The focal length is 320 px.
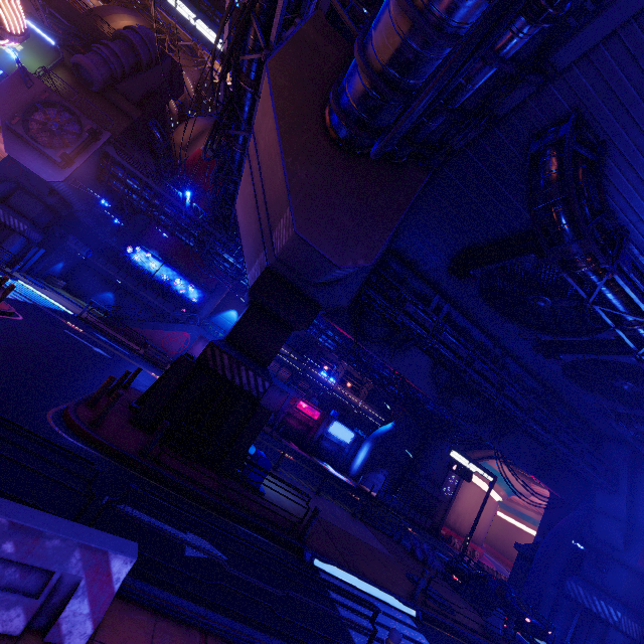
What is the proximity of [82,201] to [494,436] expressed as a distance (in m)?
38.8

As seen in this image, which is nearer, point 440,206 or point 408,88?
point 408,88

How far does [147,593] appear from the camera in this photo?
4730 millimetres

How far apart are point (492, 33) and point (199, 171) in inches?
2023

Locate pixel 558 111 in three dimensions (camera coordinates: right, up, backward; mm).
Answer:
(5839, 5194, -7934)

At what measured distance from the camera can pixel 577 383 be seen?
16109mm

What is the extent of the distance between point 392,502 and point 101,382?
31754 mm

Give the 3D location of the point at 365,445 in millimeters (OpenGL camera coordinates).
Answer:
(5238, -14750, -38531)

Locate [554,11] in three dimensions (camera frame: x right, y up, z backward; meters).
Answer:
(4.10, 5.47, -5.67)

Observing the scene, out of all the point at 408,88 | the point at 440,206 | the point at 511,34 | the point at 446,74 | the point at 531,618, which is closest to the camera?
the point at 446,74

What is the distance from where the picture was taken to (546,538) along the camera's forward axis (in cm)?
2238

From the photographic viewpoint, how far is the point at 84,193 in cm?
2848

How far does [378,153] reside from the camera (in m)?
7.05

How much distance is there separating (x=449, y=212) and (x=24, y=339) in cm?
1745

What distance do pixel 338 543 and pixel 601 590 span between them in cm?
1910

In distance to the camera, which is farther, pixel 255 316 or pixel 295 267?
pixel 255 316

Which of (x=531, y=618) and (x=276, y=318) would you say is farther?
(x=531, y=618)

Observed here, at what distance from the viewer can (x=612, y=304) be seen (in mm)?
8664

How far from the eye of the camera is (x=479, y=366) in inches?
661

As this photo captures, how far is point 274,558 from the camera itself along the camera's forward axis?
5.12 m

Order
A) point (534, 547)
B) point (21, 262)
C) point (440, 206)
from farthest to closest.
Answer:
point (21, 262)
point (534, 547)
point (440, 206)

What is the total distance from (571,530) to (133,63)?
53.4 meters

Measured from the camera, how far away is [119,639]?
12.6 ft
